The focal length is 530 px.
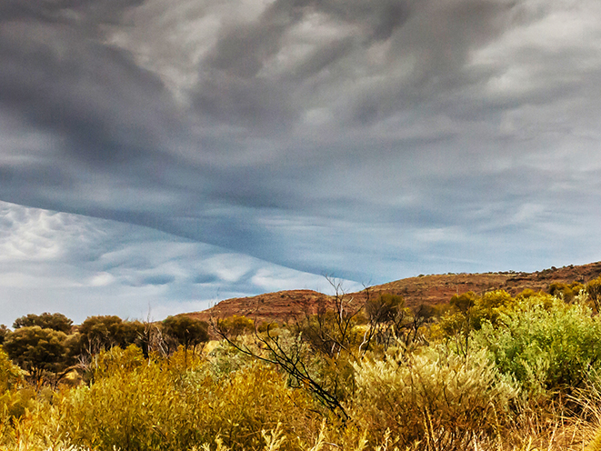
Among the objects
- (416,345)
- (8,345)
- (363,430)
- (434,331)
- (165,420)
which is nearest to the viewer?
(363,430)

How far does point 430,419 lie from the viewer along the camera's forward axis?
4.10 metres

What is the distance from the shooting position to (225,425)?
18.8 ft

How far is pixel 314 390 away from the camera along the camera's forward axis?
692 centimetres

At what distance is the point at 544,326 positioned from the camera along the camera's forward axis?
22.1ft

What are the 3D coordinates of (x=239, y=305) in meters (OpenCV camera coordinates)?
(-5.63, 7.69, 51.06)

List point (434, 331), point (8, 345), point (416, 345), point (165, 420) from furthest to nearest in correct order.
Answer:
point (8, 345) > point (434, 331) > point (416, 345) > point (165, 420)

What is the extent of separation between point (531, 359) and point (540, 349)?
7.5 inches

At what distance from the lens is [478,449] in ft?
12.9

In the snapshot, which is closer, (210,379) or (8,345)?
(210,379)

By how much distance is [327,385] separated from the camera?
24.4 feet

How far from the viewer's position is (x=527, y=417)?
5.48 metres

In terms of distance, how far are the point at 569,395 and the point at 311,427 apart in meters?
2.99

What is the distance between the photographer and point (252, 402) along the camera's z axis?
594cm

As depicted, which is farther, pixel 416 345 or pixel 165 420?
pixel 416 345

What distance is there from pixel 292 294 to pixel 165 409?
136 ft

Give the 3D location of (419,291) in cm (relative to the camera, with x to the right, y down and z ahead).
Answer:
(1264, 705, 5495)

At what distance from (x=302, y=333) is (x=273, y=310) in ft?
112

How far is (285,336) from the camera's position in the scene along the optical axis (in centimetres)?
1468

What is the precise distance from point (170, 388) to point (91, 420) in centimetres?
90

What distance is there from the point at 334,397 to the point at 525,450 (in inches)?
130

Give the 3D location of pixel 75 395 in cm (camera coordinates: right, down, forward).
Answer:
(-302, 232, 743)

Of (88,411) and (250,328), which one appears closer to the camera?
(88,411)
